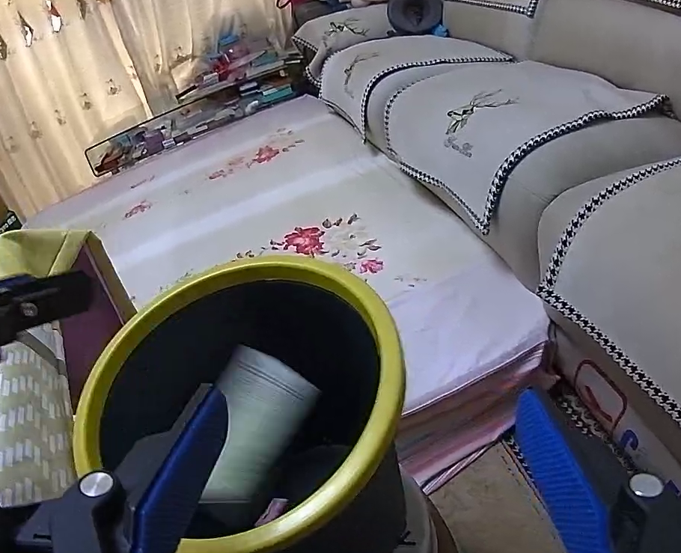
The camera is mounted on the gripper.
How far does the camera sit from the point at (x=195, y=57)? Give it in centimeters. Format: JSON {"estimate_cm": 250.0}
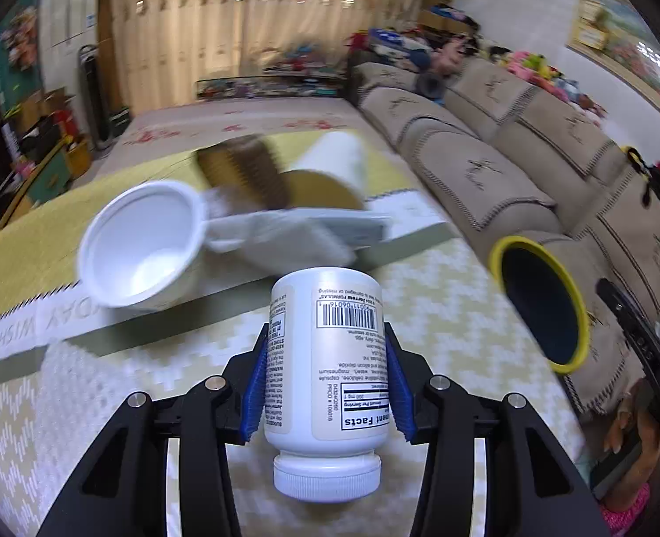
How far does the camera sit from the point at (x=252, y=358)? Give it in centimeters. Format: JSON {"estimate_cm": 8.9}
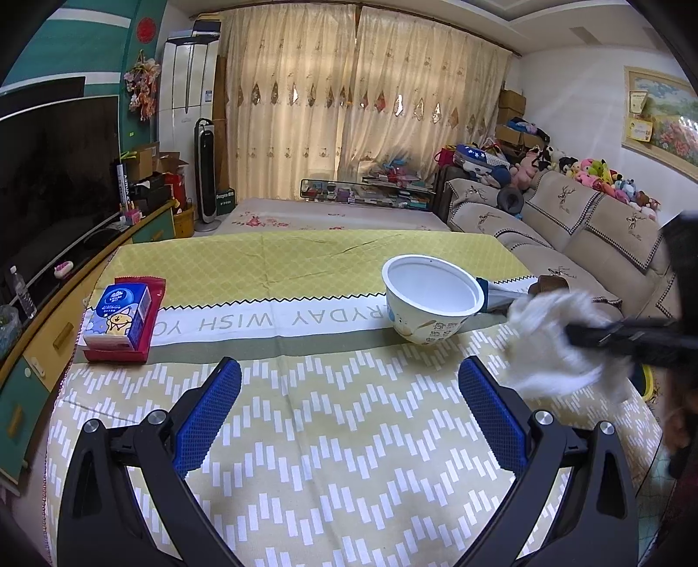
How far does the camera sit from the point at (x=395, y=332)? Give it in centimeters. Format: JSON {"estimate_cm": 24.5}
